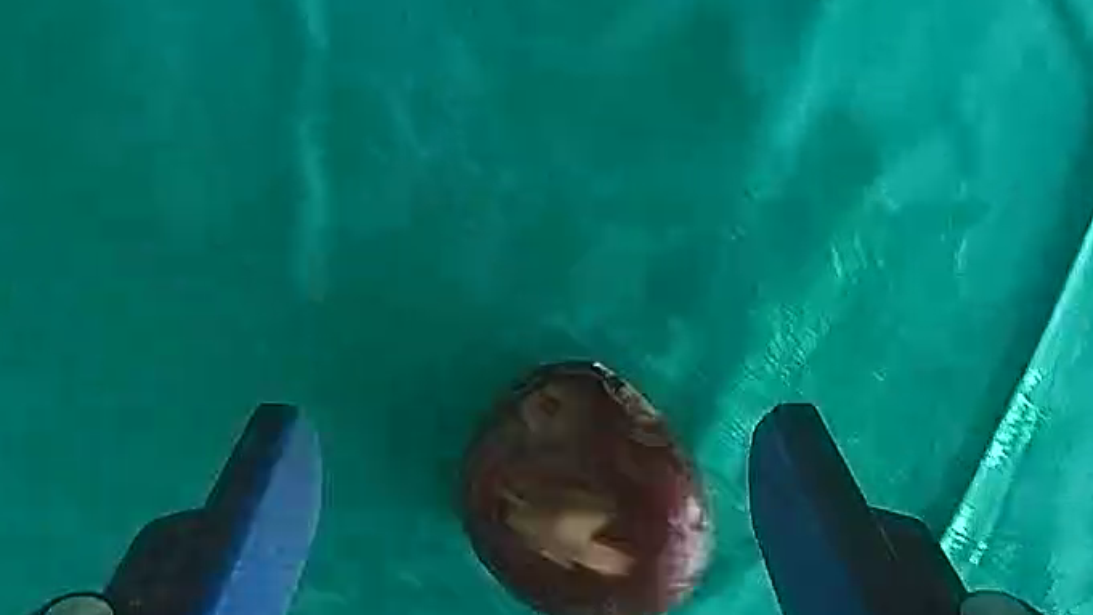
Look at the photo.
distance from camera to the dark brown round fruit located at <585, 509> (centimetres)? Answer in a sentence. The z-distance from the camera to the dark brown round fruit located at <585, 509> is 16.8 centimetres.
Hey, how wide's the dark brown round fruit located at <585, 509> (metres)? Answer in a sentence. A gripper closing on the dark brown round fruit located at <585, 509> needs an opening of about 0.042 metres.
